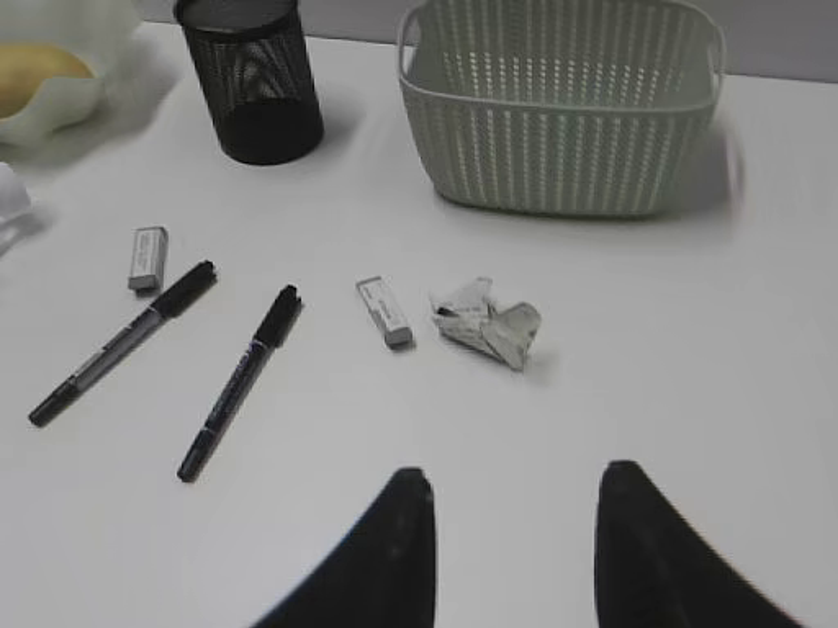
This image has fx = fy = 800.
**Question:** Taking x to grow rightward, would the offset dx = x_centre - x_object for the basket located at (547, 143) be positive or negative?
**Answer:** Negative

**Question:** Where, left or right, would the basket located at (547, 143) be in a top-bottom flipped copy of the picture?
**Answer:** Right

